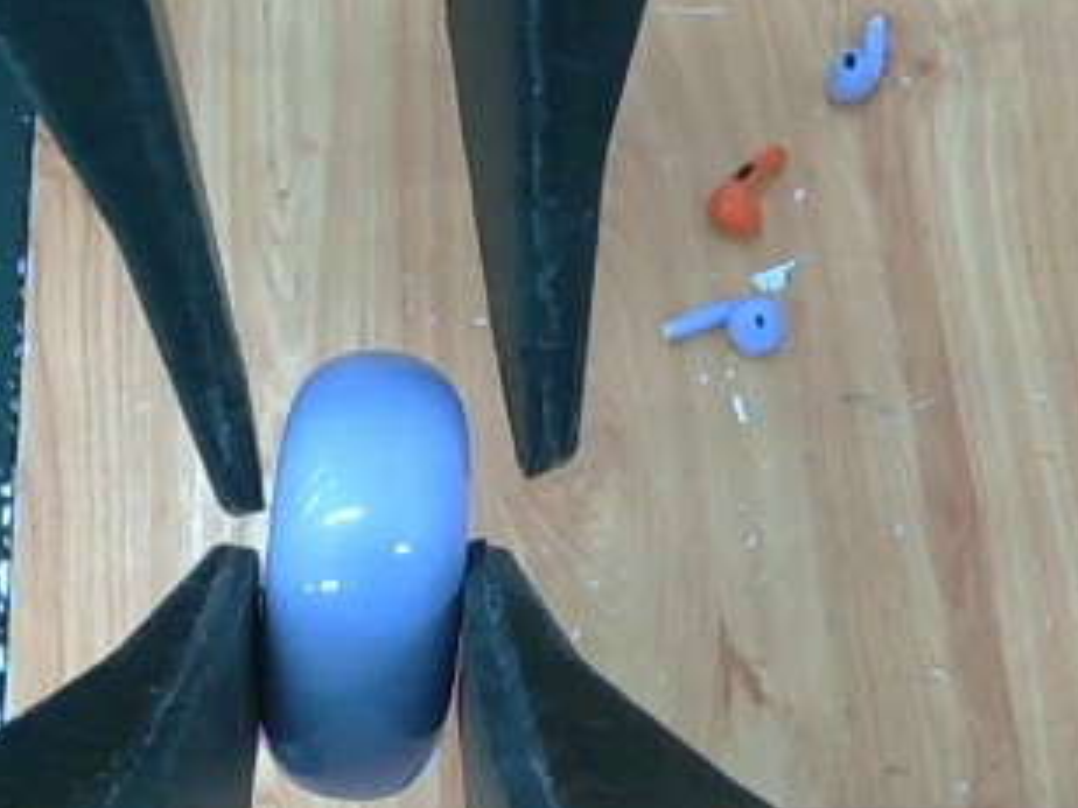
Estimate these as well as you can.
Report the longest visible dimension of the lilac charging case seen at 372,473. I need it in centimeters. About 5 centimeters, I think.
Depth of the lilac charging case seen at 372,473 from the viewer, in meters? That's 0.13 meters.
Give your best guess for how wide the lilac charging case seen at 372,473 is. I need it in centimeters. That'd be about 2 centimeters.
